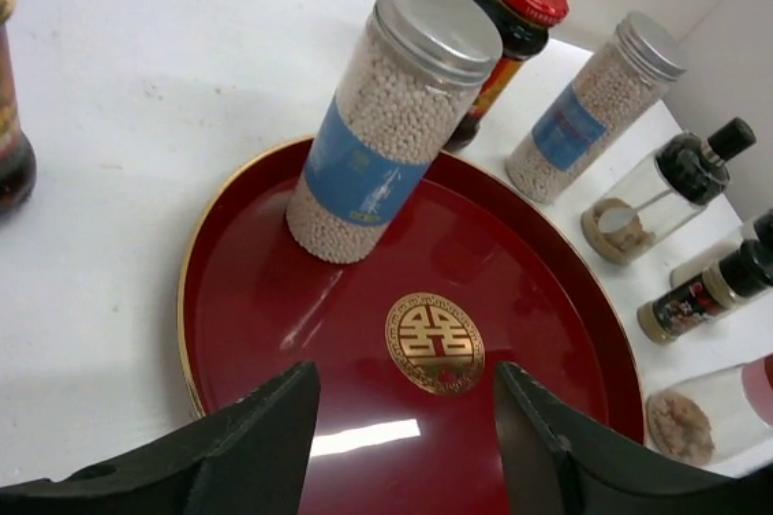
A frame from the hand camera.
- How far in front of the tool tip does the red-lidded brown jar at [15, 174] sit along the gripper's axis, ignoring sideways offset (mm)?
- Roughly 114 millimetres.
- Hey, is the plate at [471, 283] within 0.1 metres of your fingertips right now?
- No.
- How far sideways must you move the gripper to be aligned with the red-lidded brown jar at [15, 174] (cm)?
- Left: 17.4 centimetres.
